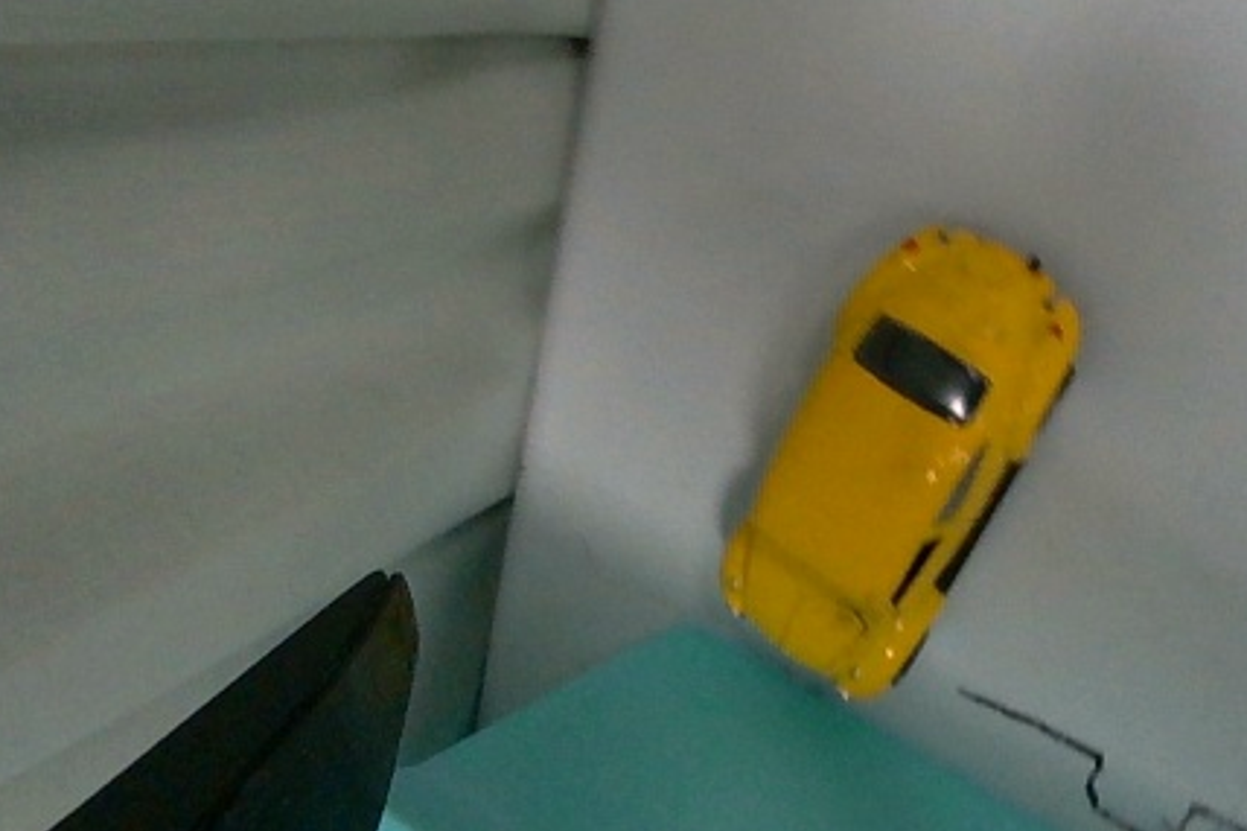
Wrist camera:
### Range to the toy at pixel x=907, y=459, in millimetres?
~214 mm.

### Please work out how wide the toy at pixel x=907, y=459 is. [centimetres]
~4.3 cm.

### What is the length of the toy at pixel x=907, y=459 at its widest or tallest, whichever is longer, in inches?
~3.7 in.

